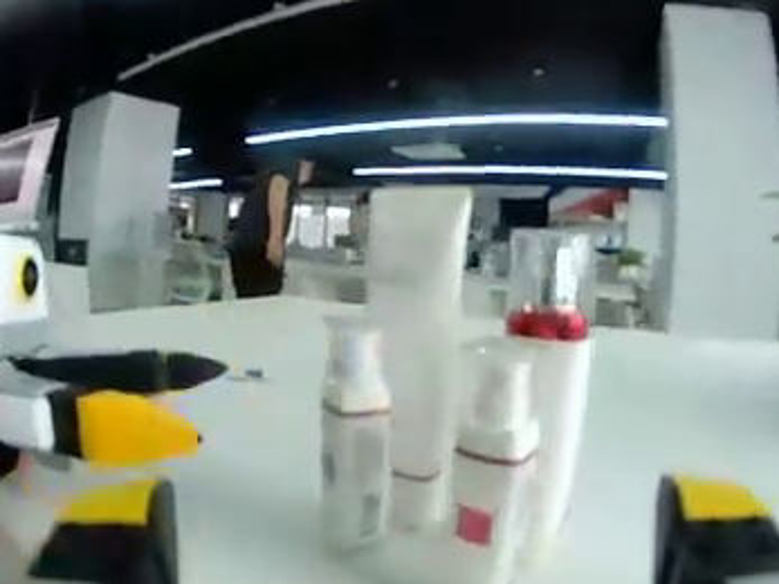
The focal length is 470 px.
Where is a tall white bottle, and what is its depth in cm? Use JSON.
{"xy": [355, 389], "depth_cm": 20.1}
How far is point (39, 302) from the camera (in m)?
0.21
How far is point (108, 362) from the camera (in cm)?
24.2
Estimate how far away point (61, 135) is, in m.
4.24
